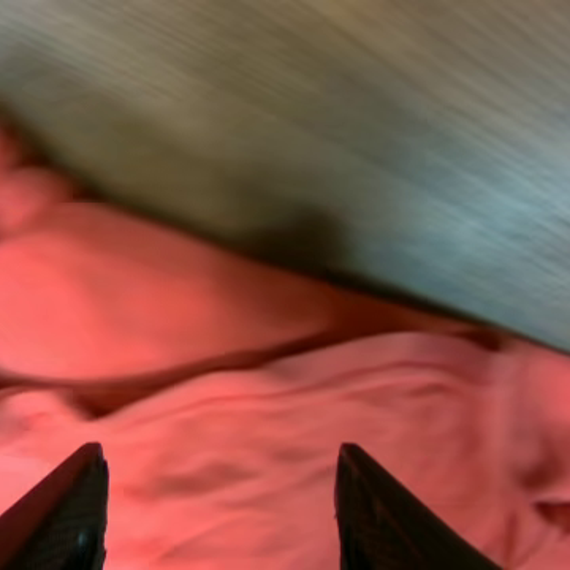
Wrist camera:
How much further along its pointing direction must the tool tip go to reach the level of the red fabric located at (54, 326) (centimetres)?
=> 5.7 cm
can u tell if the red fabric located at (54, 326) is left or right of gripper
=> left
